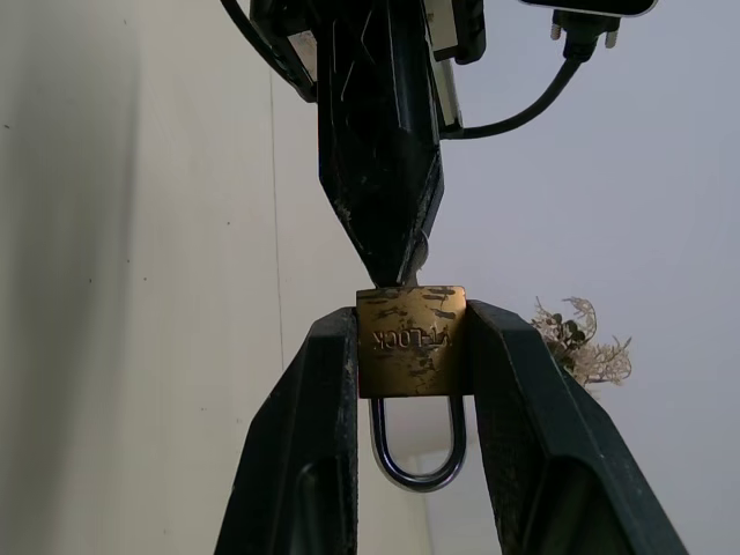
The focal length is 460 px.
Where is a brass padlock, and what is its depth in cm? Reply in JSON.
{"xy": [409, 341], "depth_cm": 9.4}
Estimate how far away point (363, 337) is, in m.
0.096
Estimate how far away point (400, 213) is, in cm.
10.1
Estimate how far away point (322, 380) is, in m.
0.072
